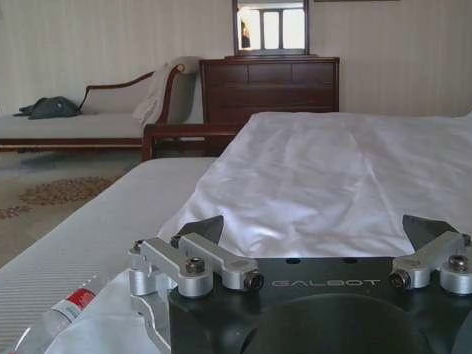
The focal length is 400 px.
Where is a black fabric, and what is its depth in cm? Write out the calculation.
Location: (56, 107)
Endpoints: (19, 110), (76, 105)
Size in the image = sqrt((76 - 19)**2 + (110 - 105)**2) = 57 px
Real size ~ 52.5 cm
Depth = focal length * real size / size in the image = 400 * 52.5 / 57 = 368.4 cm
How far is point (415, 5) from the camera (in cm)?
360.1
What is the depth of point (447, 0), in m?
3.594
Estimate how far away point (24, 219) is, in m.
2.213
